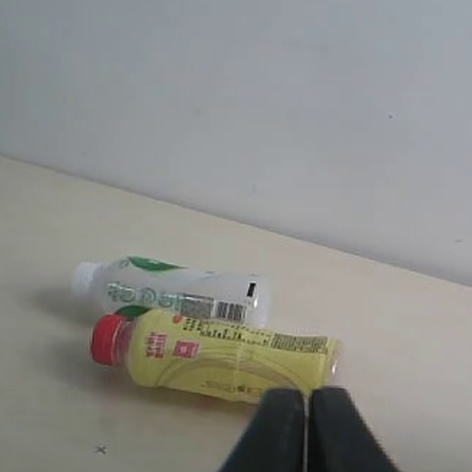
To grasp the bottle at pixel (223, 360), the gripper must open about 6 cm.
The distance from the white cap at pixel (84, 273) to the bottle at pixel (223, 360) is 18 cm.
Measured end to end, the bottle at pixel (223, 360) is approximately 19 cm.
